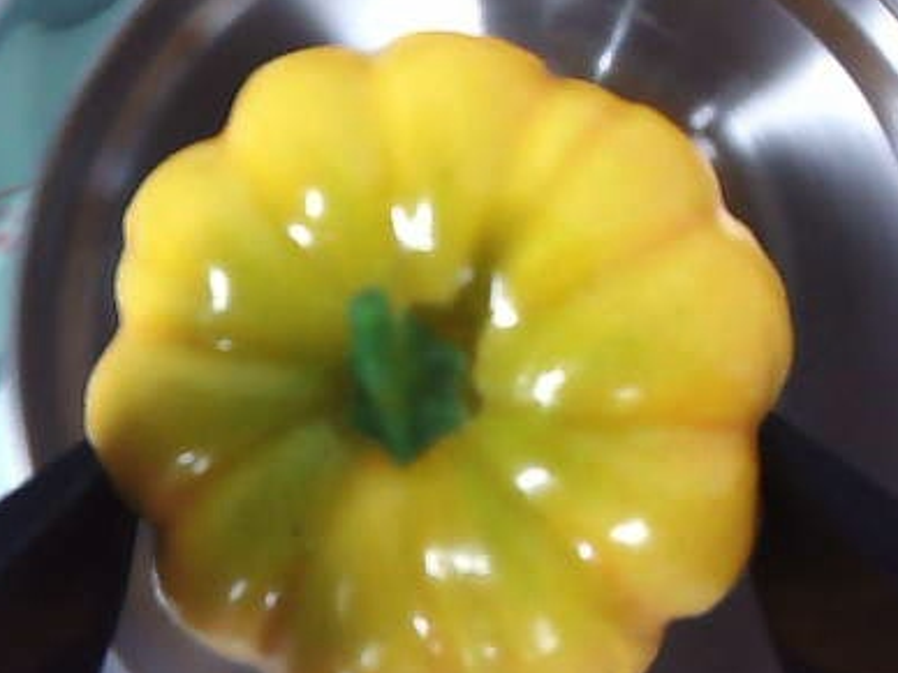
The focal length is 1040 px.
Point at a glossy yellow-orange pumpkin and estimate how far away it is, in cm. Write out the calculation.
Pixel: (438, 378)
Edge pixels: (122, 328), (755, 457)
Apparent size = √((755 − 122)² + (457 − 328)²) = 646 px
Actual size ≈ 6.5 cm
Depth = focal length × actual size / apparent size = 1040 × 6.5 / 646 = 10.5 cm
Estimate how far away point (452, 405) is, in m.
0.104
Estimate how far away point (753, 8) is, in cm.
16.0
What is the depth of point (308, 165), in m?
0.107
